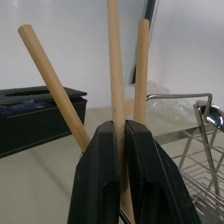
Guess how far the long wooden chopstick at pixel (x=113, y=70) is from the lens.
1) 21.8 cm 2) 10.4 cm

2

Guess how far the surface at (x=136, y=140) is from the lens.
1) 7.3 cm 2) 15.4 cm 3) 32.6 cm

1

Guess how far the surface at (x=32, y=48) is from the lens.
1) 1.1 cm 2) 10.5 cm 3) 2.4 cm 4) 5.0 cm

2

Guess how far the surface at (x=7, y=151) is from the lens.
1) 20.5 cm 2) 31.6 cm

2

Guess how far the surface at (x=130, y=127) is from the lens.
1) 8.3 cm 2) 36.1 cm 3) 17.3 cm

1

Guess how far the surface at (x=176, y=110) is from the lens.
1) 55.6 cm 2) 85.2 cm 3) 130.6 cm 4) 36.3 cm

1

